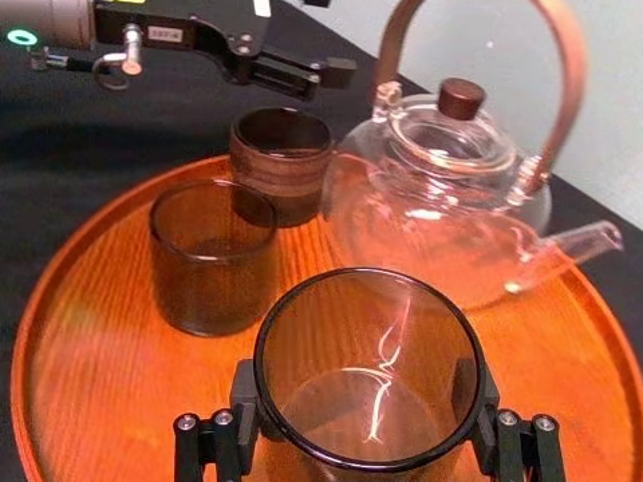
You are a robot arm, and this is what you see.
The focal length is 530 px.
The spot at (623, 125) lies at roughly 439 mm from the camera.
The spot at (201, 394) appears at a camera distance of 264 mm.
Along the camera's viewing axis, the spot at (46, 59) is 336 mm out.
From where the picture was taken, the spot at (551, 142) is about 266 mm away.
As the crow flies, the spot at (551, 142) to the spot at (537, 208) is 47 mm.
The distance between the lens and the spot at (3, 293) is 304 mm.
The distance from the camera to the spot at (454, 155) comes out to 297 mm.
